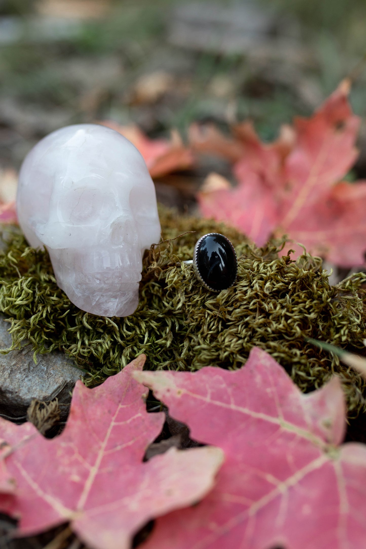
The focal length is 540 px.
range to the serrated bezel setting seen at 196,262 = 14.7 cm.
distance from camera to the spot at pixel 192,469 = 11.4 cm.
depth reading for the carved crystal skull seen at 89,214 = 14.7 cm.
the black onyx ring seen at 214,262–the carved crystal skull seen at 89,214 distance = 3.6 cm.
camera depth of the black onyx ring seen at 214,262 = 14.6 cm.
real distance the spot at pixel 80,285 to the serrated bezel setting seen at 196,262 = 3.2 cm.
